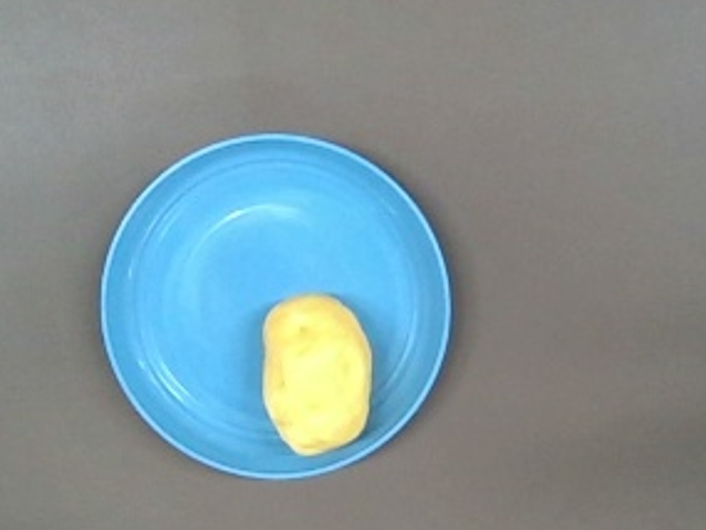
> How far does the camera sit from the plate @ (x=187, y=308)? Round it. Tell me briefly.
Looks like 56 cm.
> Report the longest visible dimension of the potato @ (x=313, y=372). Round it. Tell me briefly.
9 cm, roughly.
> Would you say the potato @ (x=313, y=372) is wider than 4 cm?
Yes.
> Let me know the depth of the potato @ (x=313, y=372). Round it. Tell me briefly.
Approximately 52 cm.
